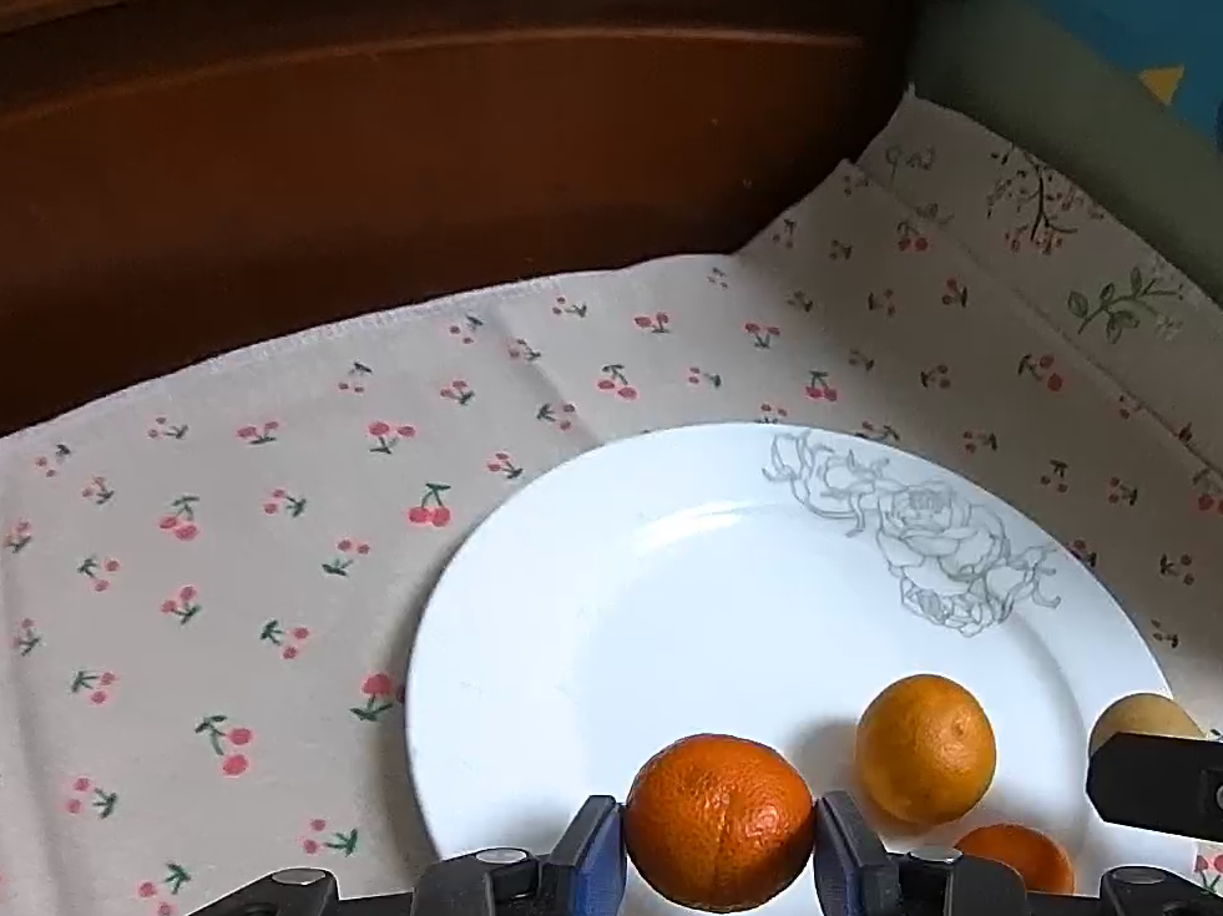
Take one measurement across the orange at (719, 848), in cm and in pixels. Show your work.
True size ≈ 2.9 cm
Edges: (719, 734), (719, 914)
Size in the image = 914 - 734 = 180 px
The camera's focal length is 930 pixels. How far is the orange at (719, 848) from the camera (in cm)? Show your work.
Distance = focal length × true size / size in the image = 930 × 2.9 / 180 = 15.0 cm
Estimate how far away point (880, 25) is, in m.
0.342
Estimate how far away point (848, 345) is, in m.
0.363
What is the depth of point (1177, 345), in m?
0.288
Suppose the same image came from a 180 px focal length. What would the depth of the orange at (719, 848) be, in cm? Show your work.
Distance = focal length × true size / size in the image = 180 × 2.9 / 180 = 2.9 cm
